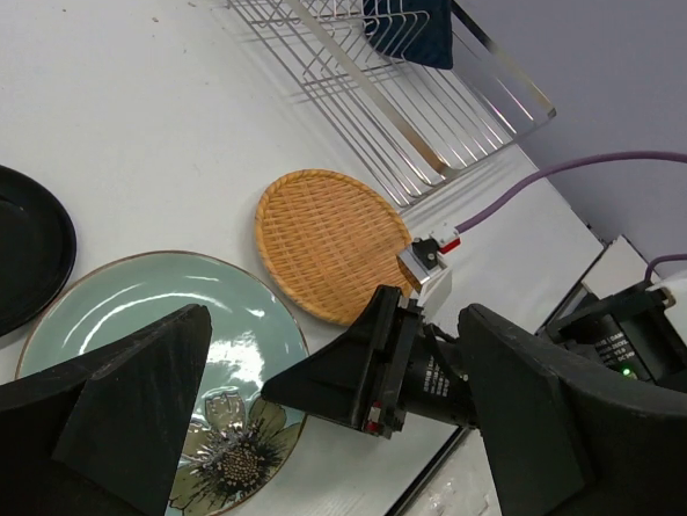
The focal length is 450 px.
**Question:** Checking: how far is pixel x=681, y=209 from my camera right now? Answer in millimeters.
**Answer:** 695

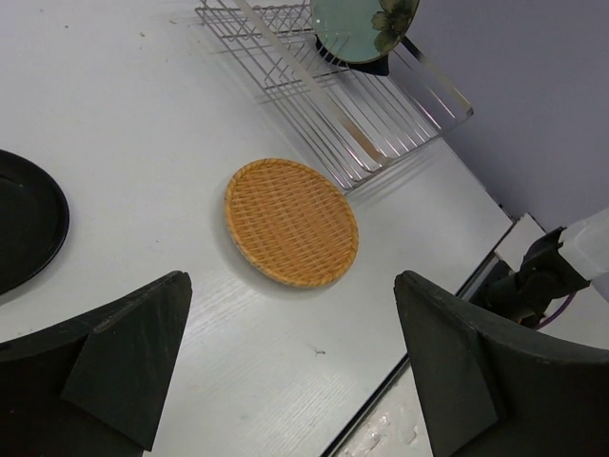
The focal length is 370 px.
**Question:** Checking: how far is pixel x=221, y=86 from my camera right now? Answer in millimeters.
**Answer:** 534

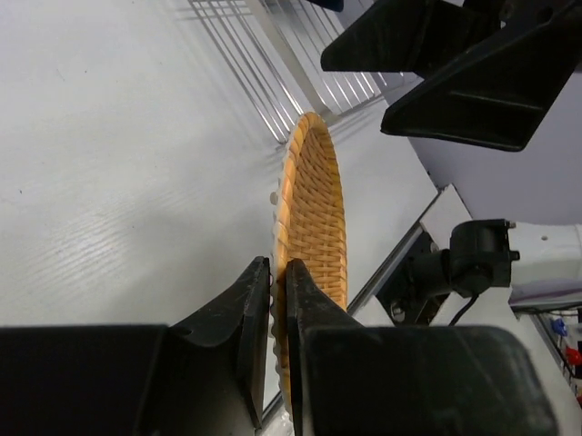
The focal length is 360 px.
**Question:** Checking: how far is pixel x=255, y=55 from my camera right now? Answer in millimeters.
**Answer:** 481

